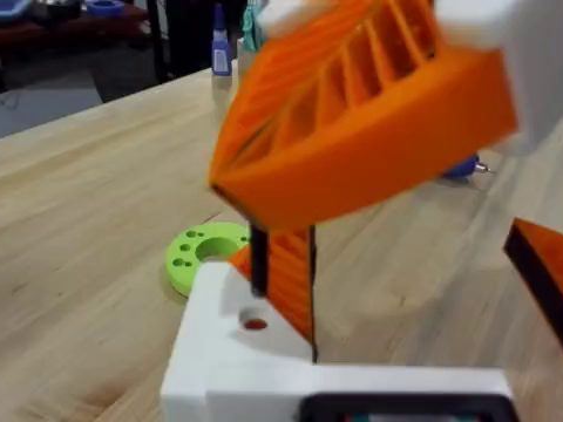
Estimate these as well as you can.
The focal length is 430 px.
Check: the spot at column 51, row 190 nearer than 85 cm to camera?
yes

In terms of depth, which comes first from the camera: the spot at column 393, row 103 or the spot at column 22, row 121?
the spot at column 393, row 103

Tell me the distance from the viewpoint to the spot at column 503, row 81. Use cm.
8.3 cm

